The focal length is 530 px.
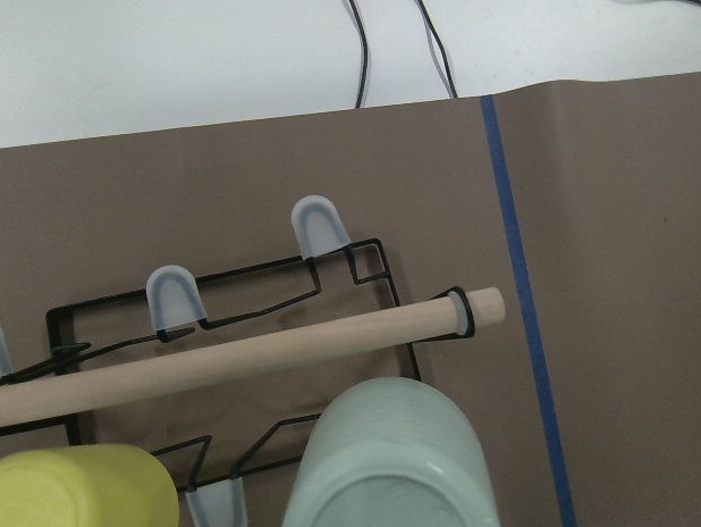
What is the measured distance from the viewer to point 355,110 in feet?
1.305

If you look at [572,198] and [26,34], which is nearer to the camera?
[572,198]

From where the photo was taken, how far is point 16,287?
0.363 metres

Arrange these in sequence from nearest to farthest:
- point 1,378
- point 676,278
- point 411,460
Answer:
point 411,460 < point 1,378 < point 676,278

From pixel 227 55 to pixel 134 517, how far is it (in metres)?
0.425

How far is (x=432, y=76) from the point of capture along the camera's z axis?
20.47 inches

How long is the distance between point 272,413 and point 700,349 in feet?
1.026

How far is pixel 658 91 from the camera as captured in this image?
414 millimetres

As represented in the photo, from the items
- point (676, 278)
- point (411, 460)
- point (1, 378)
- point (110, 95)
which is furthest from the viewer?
point (110, 95)

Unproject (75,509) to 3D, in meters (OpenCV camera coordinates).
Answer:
(-0.102, 0.091, 0.194)

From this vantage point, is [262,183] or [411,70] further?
[411,70]

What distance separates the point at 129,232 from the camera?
0.374 meters

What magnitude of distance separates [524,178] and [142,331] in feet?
0.974

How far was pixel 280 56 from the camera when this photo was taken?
515 millimetres

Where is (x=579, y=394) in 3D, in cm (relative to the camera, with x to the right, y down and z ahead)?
(16.2, 9.3, 37.2)

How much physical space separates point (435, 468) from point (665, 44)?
0.575 metres

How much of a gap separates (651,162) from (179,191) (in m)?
0.357

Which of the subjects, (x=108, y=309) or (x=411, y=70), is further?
(x=411, y=70)

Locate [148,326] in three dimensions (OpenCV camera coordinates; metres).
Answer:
(-0.139, 0.043, 0.363)

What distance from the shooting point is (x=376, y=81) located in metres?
0.516

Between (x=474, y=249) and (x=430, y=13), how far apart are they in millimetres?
282

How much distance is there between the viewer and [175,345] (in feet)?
1.186

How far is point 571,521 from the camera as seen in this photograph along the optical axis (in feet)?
1.173
